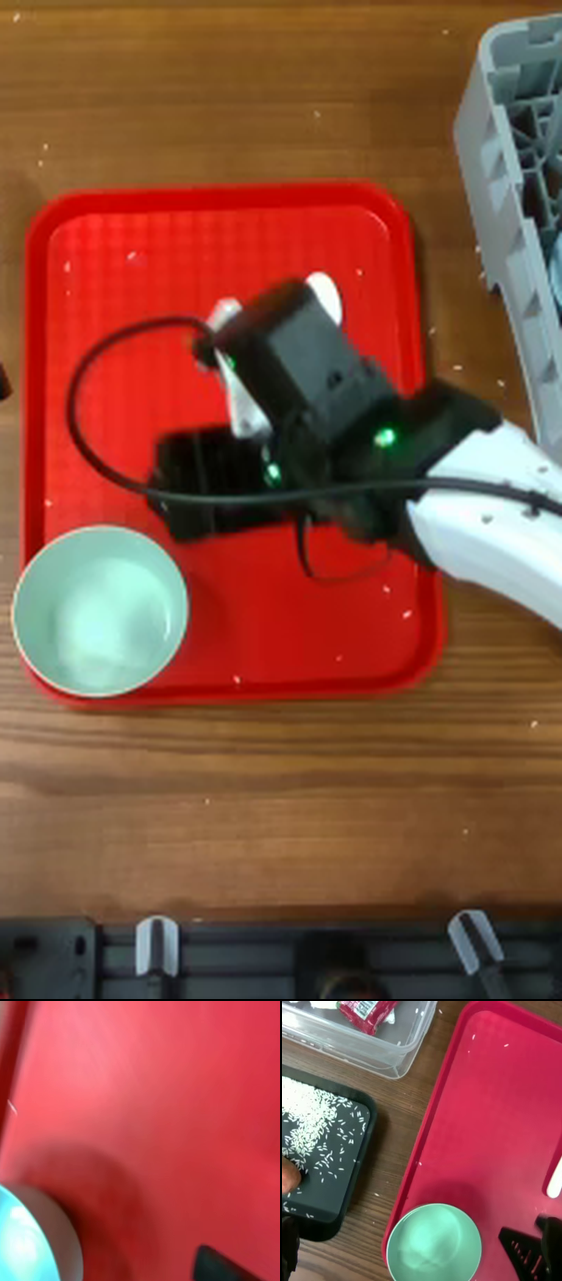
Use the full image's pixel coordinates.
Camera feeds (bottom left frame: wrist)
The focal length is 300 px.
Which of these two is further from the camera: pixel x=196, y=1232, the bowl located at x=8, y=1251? The bowl located at x=8, y=1251, I'd say.
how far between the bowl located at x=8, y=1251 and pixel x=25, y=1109 Best guess: 10.5 centimetres.
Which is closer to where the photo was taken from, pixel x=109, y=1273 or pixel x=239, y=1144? It looks like pixel x=239, y=1144 is nearer.
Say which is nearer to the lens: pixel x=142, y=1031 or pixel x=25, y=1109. Pixel x=142, y=1031 is closer.
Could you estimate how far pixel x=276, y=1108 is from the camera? Roughly 15.3 centimetres from the viewpoint.
